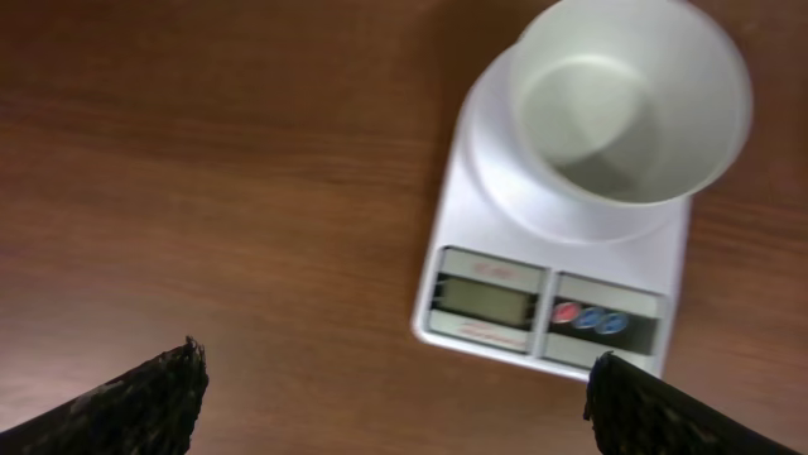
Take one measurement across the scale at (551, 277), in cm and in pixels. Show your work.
Real size ≈ 15.6 cm
Edges: (443, 186), (684, 242)
Size in the image = √((684 - 443)² + (242 - 186)²) = 247 px
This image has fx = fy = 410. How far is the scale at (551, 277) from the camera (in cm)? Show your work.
Depth = focal length × real size / size in the image = 410 × 15.6 / 247 = 25.9 cm
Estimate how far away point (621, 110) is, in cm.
25.0
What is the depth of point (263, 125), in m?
0.301
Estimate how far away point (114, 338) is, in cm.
27.7
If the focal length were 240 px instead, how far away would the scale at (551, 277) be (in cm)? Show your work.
Depth = focal length × real size / size in the image = 240 × 15.6 / 247 = 15.2 cm
